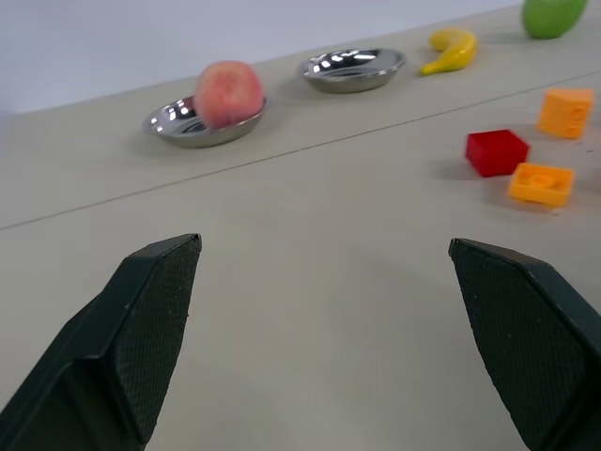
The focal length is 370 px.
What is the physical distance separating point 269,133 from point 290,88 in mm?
156

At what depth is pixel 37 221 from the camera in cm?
32.5

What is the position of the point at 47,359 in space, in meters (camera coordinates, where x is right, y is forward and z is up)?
(-0.039, 0.057, -0.021)

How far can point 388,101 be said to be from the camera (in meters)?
0.434

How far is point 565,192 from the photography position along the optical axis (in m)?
0.227

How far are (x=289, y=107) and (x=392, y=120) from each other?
14.1cm

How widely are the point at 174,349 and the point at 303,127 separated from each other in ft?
1.163

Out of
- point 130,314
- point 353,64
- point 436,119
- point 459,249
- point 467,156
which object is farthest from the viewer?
point 353,64

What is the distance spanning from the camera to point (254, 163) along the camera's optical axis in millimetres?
354

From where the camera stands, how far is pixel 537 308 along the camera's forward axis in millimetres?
67

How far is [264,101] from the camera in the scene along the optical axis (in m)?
0.455

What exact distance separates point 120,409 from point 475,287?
0.080 meters

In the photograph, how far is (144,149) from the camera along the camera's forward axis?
0.424 m

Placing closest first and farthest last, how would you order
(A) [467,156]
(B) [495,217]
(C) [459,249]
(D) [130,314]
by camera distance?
(D) [130,314] → (C) [459,249] → (B) [495,217] → (A) [467,156]

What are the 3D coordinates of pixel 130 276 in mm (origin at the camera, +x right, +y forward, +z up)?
(-32, 70, -10)

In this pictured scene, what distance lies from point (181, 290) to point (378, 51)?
55.6cm

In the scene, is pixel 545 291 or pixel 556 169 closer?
pixel 545 291

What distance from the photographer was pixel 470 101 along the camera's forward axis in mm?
399

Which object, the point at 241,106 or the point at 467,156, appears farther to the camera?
the point at 241,106

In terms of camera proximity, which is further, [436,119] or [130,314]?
[436,119]

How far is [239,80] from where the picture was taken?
417 mm

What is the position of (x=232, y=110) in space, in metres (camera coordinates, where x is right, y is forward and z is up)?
(-0.076, 0.414, 0.131)

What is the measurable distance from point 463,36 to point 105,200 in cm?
50.6
